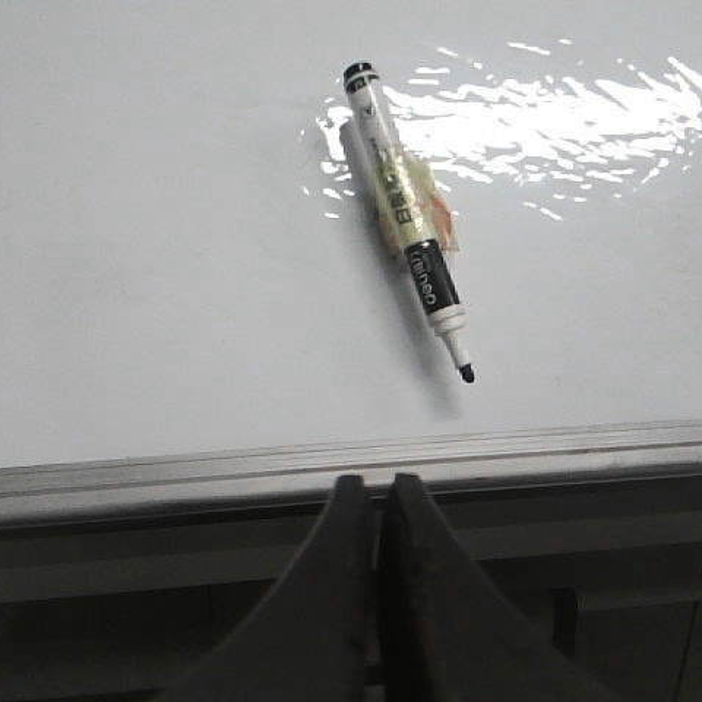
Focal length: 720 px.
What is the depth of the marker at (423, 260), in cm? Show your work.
Actual size ~ 13.9 cm
Opposite edges: (349, 66), (469, 381)
Apparent size = sqrt((469 - 349)**2 + (381 - 66)**2) = 337 px
Distance = focal length * actual size / apparent size = 720 * 13.9 / 337 = 29.7 cm
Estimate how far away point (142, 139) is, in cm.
30.9
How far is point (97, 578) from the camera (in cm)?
29.2
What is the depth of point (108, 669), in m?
0.329
